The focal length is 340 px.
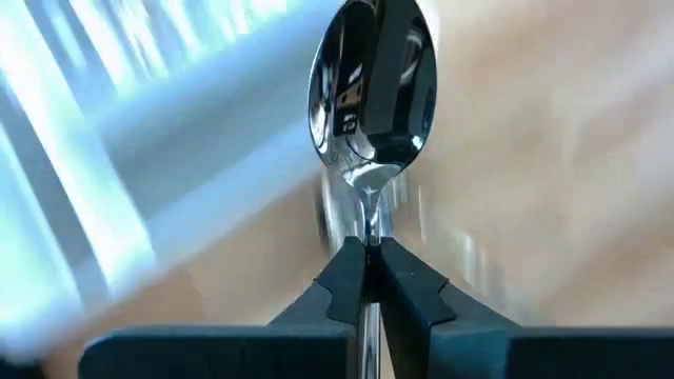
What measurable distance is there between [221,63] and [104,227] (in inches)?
5.79

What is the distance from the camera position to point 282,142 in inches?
10.69

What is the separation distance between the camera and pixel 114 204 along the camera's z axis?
25.1 centimetres

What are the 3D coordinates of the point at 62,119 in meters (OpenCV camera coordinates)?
(-0.213, -0.056, 0.260)

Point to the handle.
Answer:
[368,227]

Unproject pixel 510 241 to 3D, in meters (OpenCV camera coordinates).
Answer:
(0.123, 0.035, 0.245)

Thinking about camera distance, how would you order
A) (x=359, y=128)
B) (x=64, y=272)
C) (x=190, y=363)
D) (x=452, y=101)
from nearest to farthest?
(x=190, y=363), (x=359, y=128), (x=64, y=272), (x=452, y=101)

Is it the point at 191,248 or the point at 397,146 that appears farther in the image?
the point at 191,248

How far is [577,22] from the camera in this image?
30.0 centimetres

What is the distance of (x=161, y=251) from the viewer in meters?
0.249

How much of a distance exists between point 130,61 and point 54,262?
6.31 inches

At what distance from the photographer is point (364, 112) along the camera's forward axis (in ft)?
0.348

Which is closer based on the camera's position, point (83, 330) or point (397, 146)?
point (397, 146)

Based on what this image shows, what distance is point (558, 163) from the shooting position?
261mm

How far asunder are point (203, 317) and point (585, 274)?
0.268 meters

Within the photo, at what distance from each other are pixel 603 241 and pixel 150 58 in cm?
37.0

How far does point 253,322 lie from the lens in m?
0.234

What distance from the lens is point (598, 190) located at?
254mm
